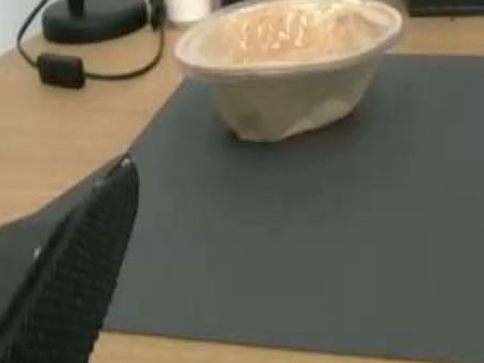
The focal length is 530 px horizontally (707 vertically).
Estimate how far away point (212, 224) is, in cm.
33.6
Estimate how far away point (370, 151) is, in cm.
41.4
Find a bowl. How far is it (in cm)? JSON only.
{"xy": [314, 68], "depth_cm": 38.0}
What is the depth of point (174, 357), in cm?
24.2
